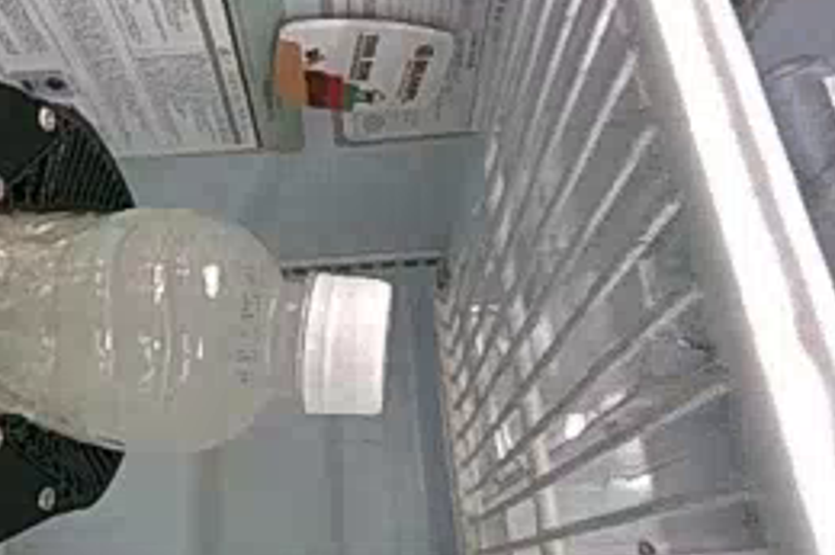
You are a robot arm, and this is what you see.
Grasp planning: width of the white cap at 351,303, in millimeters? 17 millimeters
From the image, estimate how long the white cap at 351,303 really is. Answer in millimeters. 29 millimeters
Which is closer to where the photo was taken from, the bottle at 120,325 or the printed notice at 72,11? the bottle
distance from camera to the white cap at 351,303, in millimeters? 146 millimeters
